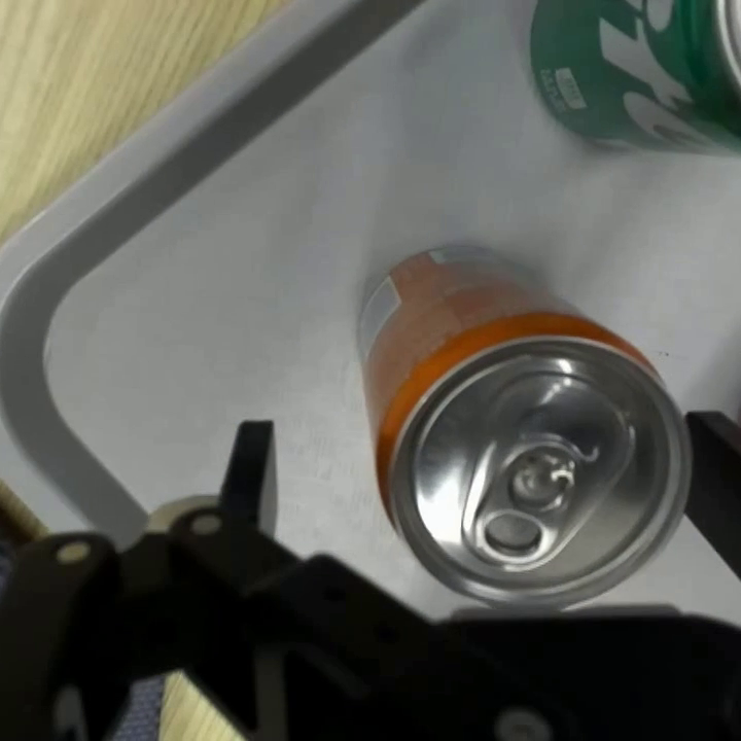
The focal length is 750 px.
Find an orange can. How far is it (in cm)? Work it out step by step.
Location: (528, 430)
Opposite edges: (374, 443), (673, 402)
Apparent span = √((673 - 374)² + (443 - 402)²) = 302 px
Physical span ≈ 5.5 cm
Distance from the camera = focal length × physical span / apparent span = 750 × 5.5 / 302 = 13.7 cm
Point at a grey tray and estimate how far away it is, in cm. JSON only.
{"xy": [336, 157], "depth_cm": 21.8}
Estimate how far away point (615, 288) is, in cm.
22.9
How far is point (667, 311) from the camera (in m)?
0.231
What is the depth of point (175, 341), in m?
0.233
